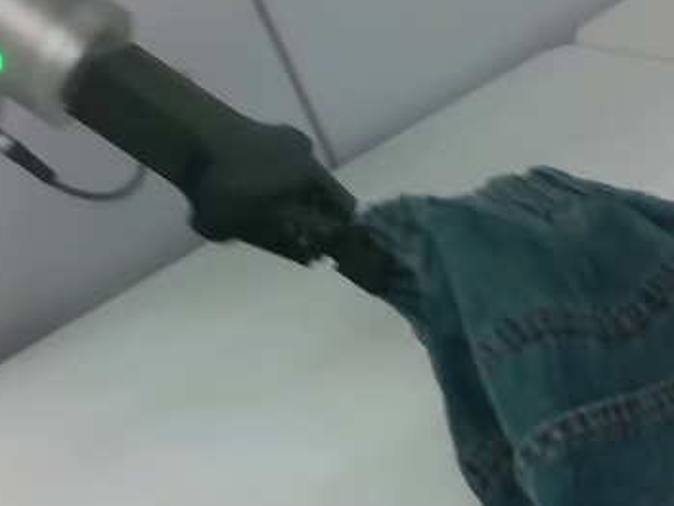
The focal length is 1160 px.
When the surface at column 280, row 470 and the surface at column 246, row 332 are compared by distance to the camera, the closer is the surface at column 280, row 470.
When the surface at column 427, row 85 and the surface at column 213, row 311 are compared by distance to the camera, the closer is the surface at column 213, row 311.
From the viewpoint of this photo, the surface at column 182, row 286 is 80 cm away.
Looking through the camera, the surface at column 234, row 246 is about 82 cm away.
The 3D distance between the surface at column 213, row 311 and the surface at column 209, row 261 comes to 9 cm.
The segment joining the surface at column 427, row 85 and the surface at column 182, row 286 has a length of 24 cm.
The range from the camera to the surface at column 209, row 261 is 82 cm.
